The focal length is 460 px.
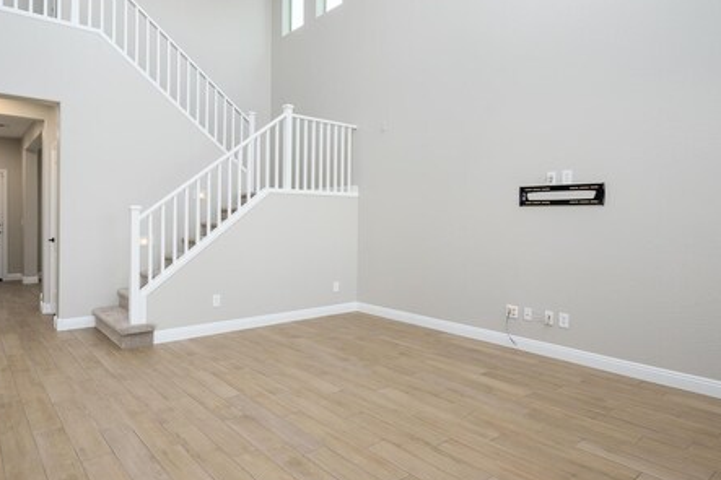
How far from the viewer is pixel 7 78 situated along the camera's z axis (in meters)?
4.19

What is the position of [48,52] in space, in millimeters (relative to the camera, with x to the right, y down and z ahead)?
(-3249, -1944, 4404)

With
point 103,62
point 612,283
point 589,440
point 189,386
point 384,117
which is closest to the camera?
point 589,440

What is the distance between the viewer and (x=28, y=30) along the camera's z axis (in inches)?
169

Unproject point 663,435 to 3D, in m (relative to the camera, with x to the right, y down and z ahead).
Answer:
(1.73, 1.12, 2.91)

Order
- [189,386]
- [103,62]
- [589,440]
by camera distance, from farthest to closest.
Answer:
1. [103,62]
2. [189,386]
3. [589,440]

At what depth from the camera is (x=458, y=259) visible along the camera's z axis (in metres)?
4.99

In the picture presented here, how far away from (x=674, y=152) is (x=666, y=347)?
1.46m

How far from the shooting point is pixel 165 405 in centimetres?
294

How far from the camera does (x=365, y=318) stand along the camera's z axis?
5752mm

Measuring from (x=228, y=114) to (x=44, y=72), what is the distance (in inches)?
118

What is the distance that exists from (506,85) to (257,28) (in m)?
4.95

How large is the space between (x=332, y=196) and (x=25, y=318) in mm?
3995

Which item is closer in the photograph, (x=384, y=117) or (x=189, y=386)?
(x=189, y=386)

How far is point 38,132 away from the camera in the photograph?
6520 millimetres

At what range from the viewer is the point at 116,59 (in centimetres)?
486

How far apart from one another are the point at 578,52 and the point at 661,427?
9.58 feet

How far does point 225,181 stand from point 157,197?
101 centimetres

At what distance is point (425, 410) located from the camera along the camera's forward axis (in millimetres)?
3072

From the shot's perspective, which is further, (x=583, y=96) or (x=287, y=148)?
(x=287, y=148)

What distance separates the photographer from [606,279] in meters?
3.99

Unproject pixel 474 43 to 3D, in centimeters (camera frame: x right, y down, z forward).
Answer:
(115, -204, 479)

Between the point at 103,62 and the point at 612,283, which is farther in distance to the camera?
the point at 103,62
